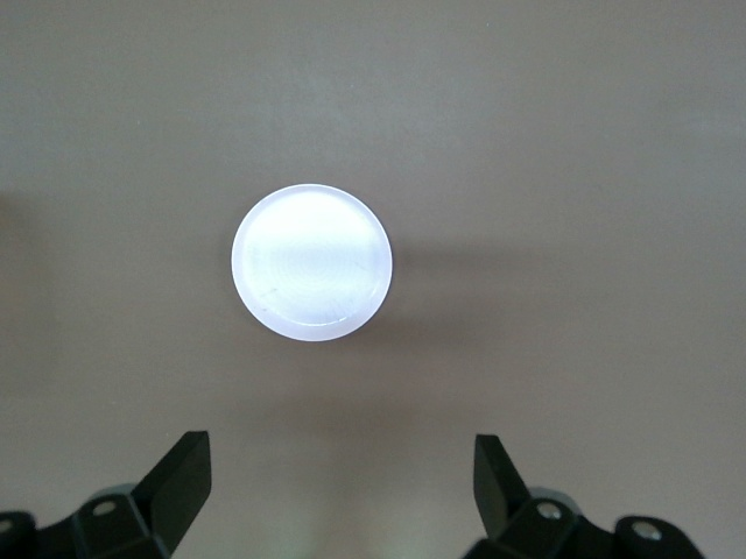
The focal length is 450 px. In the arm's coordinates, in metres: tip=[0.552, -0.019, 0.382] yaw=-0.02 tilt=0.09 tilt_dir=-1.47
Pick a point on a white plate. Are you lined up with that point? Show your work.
White plate: at (311, 249)
Spot straight below the gripper: (360, 268)
Offset right in the image ≈ -0.055 m
Offset up in the image ≈ 0.023 m
Image right, in the arm's axes = (cos(yaw), sin(yaw)) = (cos(-0.02), sin(-0.02)) = (1.000, -0.020)
Image up, in the arm's axes = (-sin(yaw), cos(yaw)) = (0.020, 1.000)
Move = offset right × image right + offset up × image up = -0.055 × (1.000, -0.020) + 0.023 × (0.020, 1.000) = (-0.055, 0.024) m
Goal = tip + move = (0.552, -0.019) + (-0.055, 0.024) = (0.497, 0.005) m
Length of the move = √((-0.055)² + 0.024²) = 0.060 m
Lined up (within 0.02 m)? 0.060 ≥ 0.02, so no
